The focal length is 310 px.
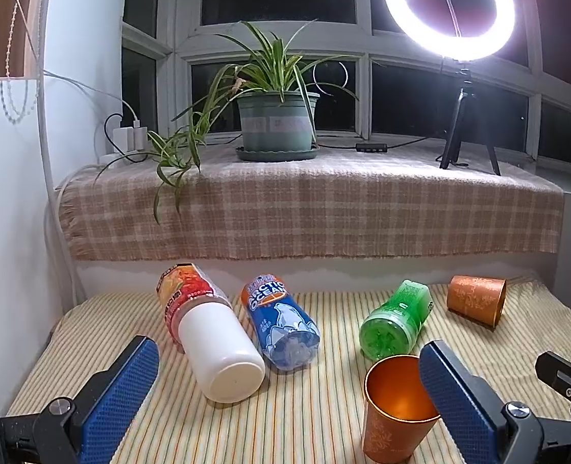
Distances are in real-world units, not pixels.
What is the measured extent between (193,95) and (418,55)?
2.955 ft

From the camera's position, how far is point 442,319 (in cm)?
41.7

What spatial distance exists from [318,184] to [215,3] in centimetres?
103.2

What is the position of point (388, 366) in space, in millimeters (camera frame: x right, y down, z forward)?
(86, 111, 236)

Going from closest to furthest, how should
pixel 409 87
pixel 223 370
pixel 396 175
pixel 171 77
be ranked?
pixel 223 370, pixel 396 175, pixel 171 77, pixel 409 87

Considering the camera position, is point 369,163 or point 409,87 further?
point 409,87

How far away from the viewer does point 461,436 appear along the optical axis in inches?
2.58

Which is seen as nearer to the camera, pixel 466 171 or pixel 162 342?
pixel 162 342

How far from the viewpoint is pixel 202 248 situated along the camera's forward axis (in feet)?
1.56

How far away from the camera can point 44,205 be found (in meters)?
0.42

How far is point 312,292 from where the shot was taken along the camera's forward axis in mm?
500

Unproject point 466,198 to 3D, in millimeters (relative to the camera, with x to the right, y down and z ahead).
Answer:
(292, -58, 447)

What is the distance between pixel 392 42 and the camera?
101.0 centimetres

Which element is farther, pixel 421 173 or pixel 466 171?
pixel 466 171

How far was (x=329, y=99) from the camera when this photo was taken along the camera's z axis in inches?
45.26

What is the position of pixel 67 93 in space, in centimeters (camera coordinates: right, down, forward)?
(-40.6, -26.8, 44.5)

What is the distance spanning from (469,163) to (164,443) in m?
0.73

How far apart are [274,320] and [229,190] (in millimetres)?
202

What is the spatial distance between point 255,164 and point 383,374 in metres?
0.36

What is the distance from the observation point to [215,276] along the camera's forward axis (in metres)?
0.49

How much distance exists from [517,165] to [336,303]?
4.432 feet

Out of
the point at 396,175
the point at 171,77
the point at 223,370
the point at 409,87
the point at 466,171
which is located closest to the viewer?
the point at 223,370

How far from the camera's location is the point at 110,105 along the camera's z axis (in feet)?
2.00
